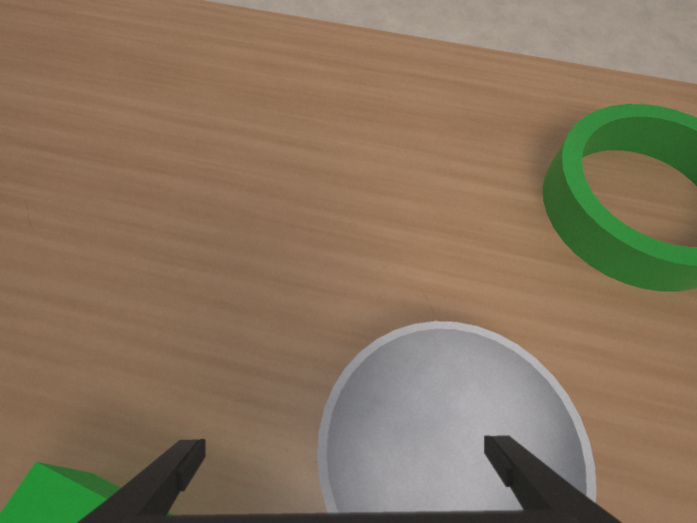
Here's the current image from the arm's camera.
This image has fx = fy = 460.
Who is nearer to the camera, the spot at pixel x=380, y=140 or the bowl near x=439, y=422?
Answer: the bowl near x=439, y=422
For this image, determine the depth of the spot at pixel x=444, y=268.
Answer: 21.5 cm
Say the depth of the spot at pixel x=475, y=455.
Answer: 17.2 cm
